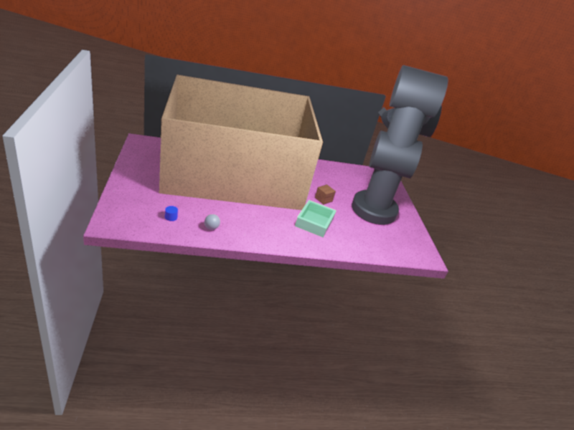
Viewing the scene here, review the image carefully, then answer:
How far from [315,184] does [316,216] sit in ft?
0.578

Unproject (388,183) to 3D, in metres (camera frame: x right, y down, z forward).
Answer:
(0.280, -0.086, 1.243)

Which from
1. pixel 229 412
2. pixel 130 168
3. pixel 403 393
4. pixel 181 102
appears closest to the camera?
pixel 130 168

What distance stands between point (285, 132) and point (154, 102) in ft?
1.976

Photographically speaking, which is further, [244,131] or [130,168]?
[130,168]

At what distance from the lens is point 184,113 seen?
138.6cm

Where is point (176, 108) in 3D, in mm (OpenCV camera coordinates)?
(-333, -320, 1352)

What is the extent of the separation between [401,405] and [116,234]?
1.254m

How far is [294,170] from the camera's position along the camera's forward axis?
119.6 centimetres

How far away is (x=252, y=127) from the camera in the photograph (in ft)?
4.698

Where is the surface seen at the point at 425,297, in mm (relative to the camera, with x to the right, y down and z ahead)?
(680, 408, 2215)

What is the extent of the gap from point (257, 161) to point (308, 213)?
21.4cm

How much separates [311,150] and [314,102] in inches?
26.93

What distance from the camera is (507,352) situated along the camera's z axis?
2027mm

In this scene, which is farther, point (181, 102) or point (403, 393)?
point (403, 393)

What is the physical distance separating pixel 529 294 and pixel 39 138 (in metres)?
2.392

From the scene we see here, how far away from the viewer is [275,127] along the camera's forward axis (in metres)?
1.436

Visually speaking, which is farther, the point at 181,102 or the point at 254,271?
the point at 254,271

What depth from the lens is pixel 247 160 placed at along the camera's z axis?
116.6 centimetres

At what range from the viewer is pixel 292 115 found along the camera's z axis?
1.416m

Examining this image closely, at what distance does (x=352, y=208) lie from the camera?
1.324 meters

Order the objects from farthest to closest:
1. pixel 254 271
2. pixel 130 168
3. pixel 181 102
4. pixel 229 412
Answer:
pixel 254 271, pixel 229 412, pixel 181 102, pixel 130 168

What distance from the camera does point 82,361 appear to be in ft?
5.211
